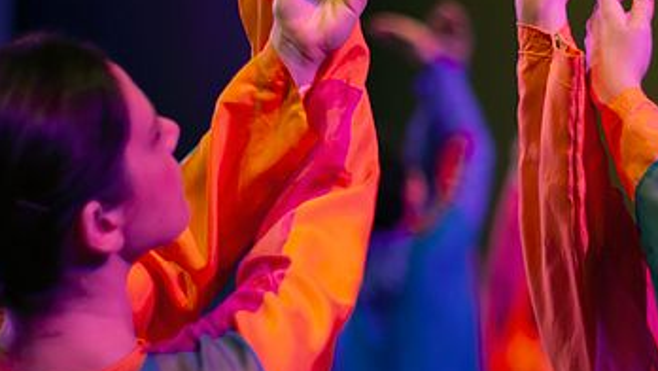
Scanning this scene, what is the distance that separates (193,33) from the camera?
4371mm

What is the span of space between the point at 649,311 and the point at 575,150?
206mm

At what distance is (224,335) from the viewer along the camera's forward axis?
109cm

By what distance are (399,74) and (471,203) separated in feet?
6.38

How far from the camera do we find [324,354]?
1120mm

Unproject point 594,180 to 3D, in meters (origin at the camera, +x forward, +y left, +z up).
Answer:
(1.33, -0.29, 0.01)

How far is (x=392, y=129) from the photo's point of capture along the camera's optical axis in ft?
15.7

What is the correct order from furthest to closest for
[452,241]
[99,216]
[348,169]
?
[452,241]
[348,169]
[99,216]

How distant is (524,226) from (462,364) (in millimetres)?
1707

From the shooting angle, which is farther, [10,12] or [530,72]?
[10,12]

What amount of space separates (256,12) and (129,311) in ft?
1.50

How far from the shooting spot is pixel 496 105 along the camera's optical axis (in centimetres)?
442

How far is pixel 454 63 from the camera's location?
329cm

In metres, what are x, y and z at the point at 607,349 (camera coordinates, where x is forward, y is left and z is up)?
(1.33, -0.30, -0.18)

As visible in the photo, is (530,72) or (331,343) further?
(530,72)

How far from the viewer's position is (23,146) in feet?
3.35

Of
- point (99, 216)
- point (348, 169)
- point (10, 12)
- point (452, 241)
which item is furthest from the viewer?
point (10, 12)

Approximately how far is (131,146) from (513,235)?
230 centimetres

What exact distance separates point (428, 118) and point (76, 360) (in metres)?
2.40

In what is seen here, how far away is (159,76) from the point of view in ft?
14.4

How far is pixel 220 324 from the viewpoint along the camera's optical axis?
1.11 meters

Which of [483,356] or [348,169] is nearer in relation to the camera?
[348,169]

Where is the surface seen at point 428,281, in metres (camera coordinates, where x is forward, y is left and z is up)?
(3.01, -0.24, -0.23)
